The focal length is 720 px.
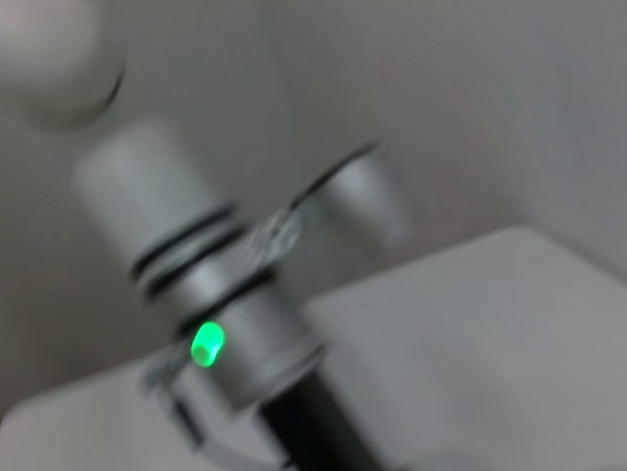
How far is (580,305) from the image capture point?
67.5 cm

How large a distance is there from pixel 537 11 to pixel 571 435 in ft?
1.17

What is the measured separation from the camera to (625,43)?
0.57 metres

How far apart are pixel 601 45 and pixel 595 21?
2.0 centimetres

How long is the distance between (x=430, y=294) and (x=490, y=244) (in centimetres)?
11.1

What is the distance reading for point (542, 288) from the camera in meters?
0.71

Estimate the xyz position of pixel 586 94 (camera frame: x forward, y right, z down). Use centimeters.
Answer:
(63.0, 23.4, -12.1)

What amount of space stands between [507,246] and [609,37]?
0.909ft

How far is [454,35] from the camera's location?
761mm

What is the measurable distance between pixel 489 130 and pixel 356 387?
0.32 m

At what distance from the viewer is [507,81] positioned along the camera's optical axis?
71.8 centimetres

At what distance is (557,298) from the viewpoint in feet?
2.27

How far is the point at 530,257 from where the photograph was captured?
76.7cm

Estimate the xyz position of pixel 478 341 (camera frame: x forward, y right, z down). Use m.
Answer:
(0.661, 0.149, 0.096)

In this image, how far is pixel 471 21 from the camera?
2.382ft

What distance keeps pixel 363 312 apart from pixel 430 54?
302mm

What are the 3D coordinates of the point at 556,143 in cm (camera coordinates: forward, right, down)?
(69.5, 23.1, -8.7)

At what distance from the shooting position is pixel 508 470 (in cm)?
52.0
